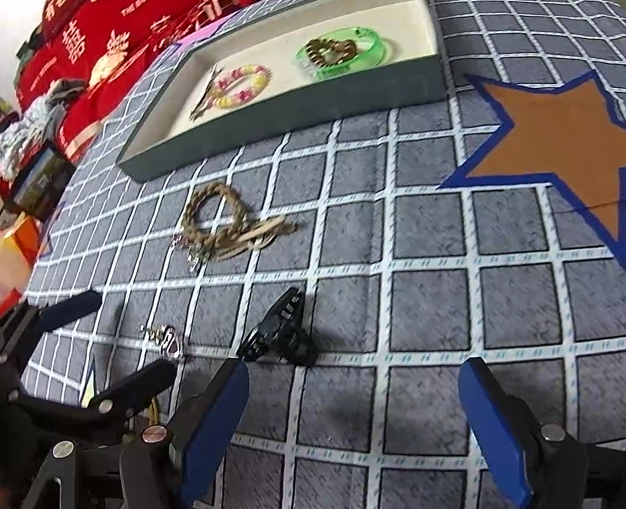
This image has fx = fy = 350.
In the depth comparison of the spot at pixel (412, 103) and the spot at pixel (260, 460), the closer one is the spot at pixel (260, 460).
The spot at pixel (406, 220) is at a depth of 0.166 meters.
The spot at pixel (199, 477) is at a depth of 0.070 meters.
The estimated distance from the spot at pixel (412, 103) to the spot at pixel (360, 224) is 0.096 meters.
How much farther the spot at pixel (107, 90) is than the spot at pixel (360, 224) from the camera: 1.041 meters.
